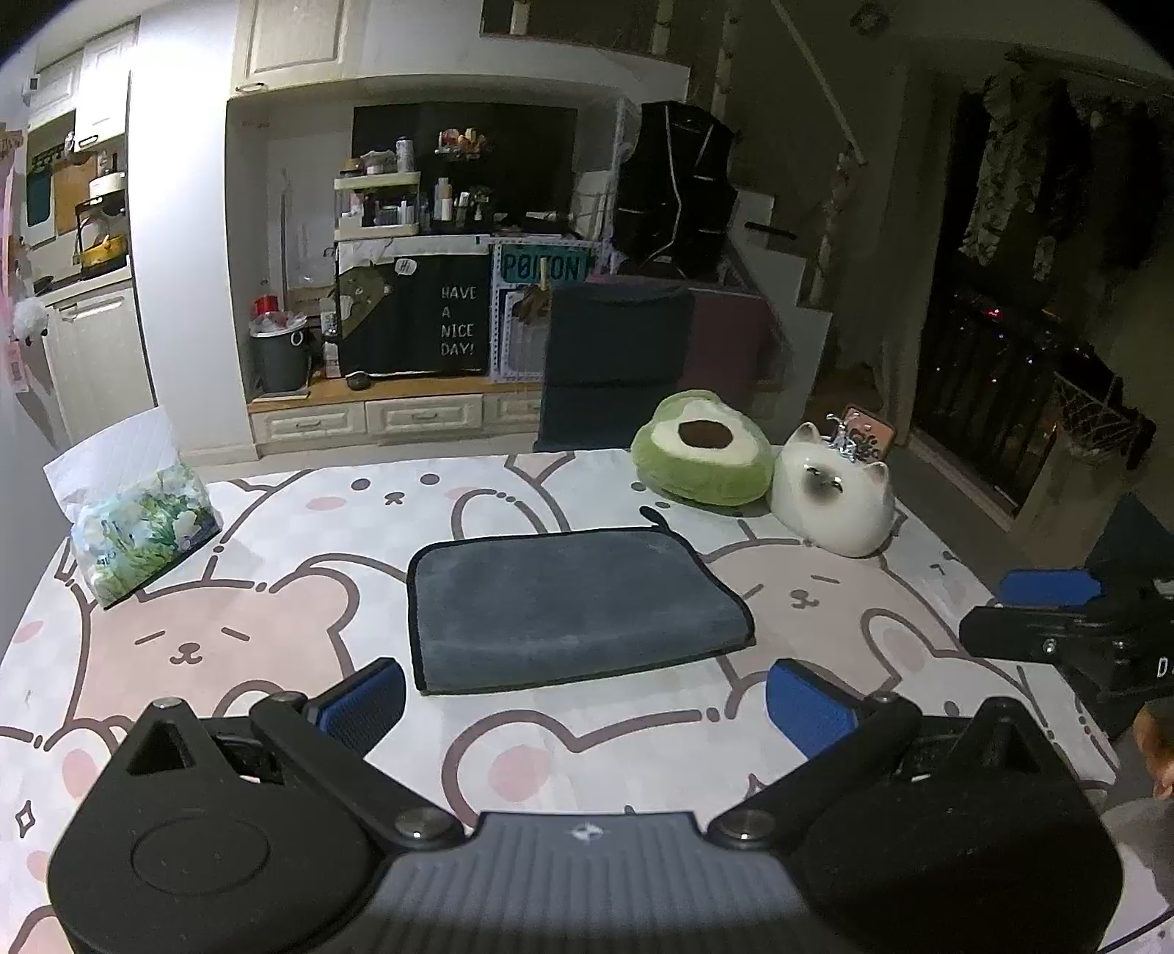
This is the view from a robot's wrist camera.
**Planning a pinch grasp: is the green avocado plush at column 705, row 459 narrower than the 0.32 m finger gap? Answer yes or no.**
Yes

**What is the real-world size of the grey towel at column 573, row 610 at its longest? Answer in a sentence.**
I'd put the grey towel at column 573, row 610 at 0.302 m.

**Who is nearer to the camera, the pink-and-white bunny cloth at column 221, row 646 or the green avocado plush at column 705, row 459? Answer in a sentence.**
The nearer one is the pink-and-white bunny cloth.

